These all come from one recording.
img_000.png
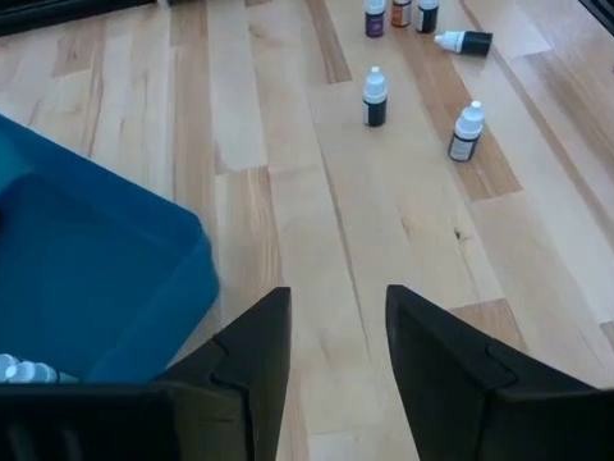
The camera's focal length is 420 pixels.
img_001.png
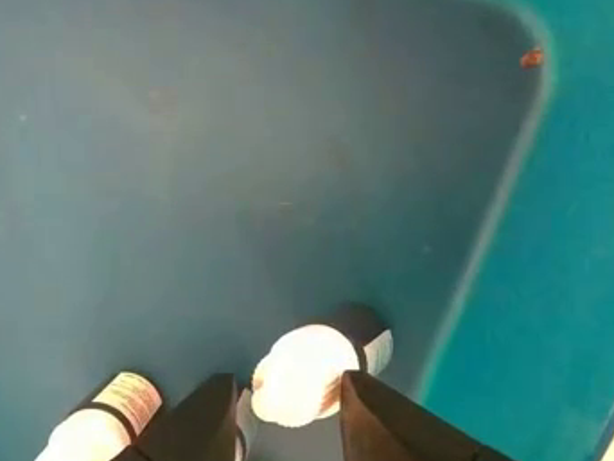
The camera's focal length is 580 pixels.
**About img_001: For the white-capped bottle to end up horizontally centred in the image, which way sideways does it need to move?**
right

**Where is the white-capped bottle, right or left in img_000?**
right

